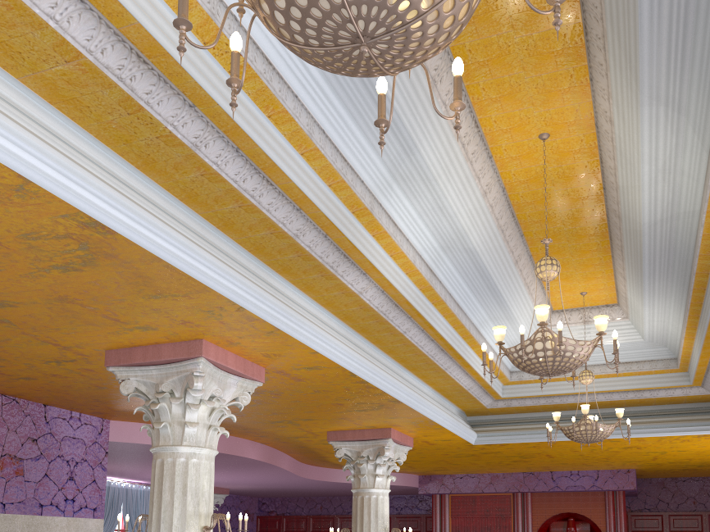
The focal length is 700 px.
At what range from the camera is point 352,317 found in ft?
23.7

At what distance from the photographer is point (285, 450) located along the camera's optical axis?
41.1ft

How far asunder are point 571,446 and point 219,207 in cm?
870

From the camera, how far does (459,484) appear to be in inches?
630

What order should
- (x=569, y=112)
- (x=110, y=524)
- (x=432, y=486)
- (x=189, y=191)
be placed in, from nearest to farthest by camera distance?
(x=189, y=191), (x=569, y=112), (x=110, y=524), (x=432, y=486)

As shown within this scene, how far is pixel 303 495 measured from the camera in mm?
19241

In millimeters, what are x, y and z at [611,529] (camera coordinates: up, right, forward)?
(-5739, 5723, 14623)

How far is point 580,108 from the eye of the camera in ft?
19.7

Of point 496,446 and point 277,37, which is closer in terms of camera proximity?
point 277,37

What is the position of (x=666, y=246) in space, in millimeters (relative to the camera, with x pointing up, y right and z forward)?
(183, 3044, 7065)

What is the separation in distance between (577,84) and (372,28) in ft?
13.2

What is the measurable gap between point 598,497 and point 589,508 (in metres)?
0.33

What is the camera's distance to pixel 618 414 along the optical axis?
8.86 m

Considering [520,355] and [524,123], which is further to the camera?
[524,123]

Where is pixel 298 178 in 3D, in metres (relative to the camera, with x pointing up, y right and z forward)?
(0.56, -0.37, 5.03)

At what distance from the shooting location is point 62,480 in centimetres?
877

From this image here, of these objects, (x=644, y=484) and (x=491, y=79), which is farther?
(x=644, y=484)

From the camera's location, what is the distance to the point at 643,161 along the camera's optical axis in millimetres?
5724

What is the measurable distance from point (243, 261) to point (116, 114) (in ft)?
6.11

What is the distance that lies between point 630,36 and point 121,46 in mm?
2897

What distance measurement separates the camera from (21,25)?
11.6 feet

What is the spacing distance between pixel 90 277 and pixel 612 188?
4.67m

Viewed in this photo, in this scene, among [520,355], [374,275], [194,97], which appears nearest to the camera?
[194,97]
